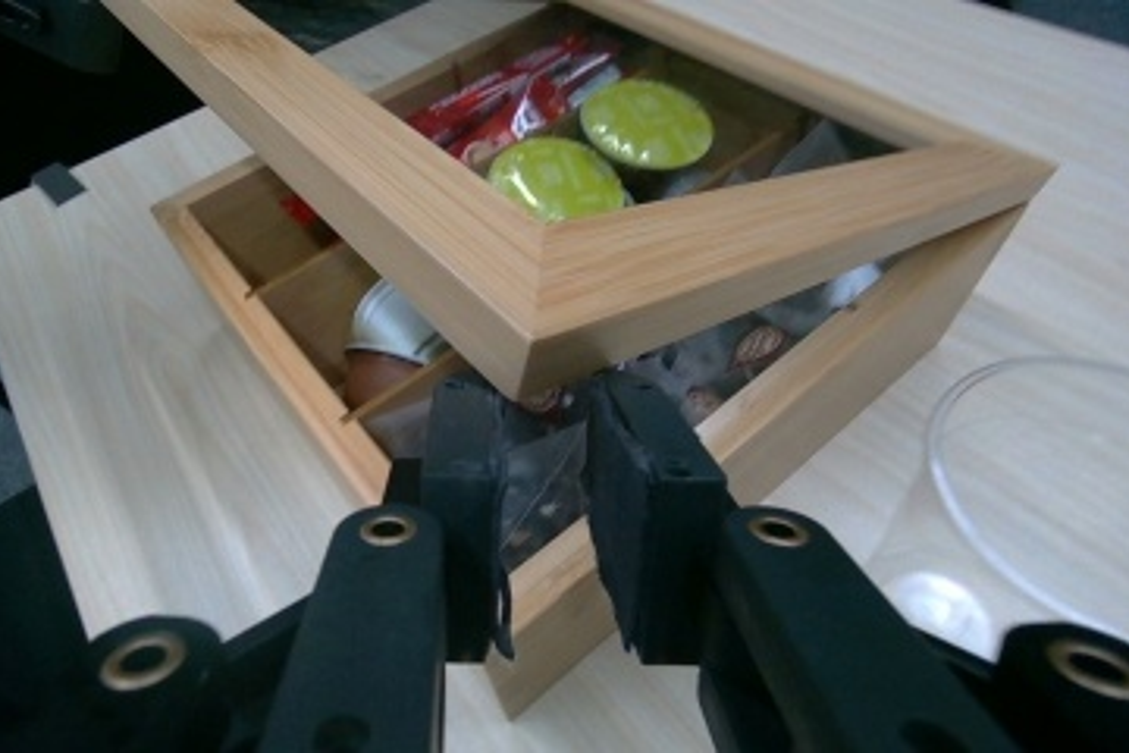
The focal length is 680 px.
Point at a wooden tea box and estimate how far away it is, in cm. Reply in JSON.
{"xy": [550, 299], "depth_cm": 9.6}
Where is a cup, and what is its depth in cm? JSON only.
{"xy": [1001, 509], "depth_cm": 17.7}
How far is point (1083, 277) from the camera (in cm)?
29.4
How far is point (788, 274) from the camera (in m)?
0.135
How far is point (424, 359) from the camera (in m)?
0.253
